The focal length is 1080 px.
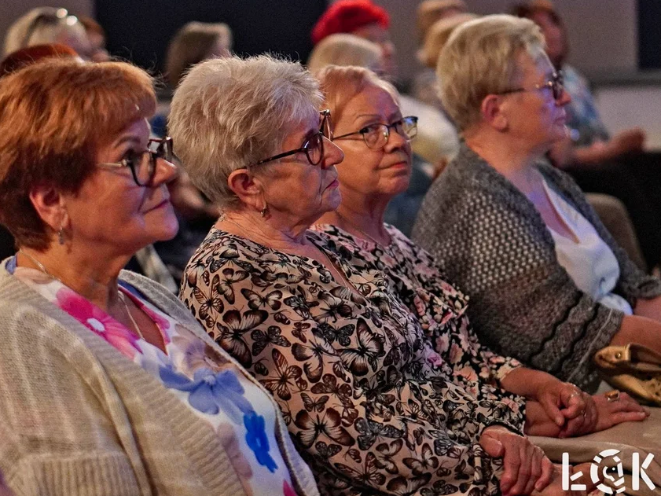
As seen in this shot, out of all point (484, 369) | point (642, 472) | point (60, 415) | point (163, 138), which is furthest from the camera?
point (484, 369)

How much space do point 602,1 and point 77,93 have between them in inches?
279

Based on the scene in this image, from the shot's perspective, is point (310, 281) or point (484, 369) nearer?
point (310, 281)

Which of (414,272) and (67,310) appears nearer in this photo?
(67,310)

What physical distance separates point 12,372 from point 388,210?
2.23 m

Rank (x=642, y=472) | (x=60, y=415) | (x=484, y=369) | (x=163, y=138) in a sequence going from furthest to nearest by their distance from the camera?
1. (x=484, y=369)
2. (x=642, y=472)
3. (x=163, y=138)
4. (x=60, y=415)

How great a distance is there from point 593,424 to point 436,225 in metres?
0.63

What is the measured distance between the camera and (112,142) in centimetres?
153

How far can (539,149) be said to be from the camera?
2.73 meters

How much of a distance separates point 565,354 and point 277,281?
910 mm

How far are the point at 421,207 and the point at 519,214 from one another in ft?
0.86

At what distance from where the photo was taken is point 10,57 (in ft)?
7.89

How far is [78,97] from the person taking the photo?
1507 millimetres

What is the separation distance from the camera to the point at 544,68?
2.73 metres

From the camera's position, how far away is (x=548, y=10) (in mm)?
5337

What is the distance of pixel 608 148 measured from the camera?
4961 mm

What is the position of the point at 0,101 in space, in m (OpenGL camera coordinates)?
(-0.46, 0.21, -1.50)

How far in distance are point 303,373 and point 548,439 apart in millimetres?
549

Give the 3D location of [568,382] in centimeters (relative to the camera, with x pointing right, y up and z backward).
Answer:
(52, -30, -238)

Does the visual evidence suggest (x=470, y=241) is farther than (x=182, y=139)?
Yes

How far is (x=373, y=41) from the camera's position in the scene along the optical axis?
539 cm

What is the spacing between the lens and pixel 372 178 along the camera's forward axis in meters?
2.34

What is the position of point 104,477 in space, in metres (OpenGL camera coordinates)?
(-0.28, -0.29, -1.35)
